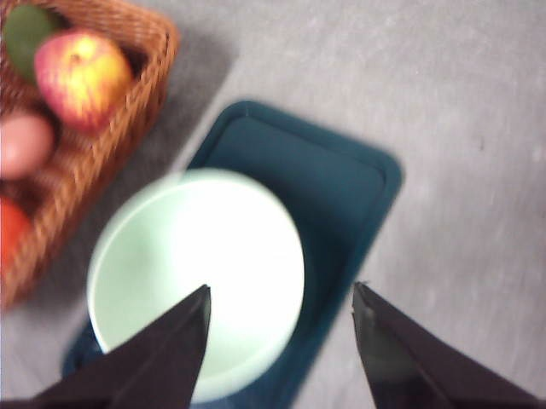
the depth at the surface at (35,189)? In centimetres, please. About 32.7 cm from the camera.
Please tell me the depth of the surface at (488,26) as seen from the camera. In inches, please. Roughly 12.5 in.
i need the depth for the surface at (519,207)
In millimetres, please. Approximately 274 mm.
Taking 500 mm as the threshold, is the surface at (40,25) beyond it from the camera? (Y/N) N.
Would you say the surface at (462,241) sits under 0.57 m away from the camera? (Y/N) Y.
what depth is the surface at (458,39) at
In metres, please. Its depth is about 0.318 m.
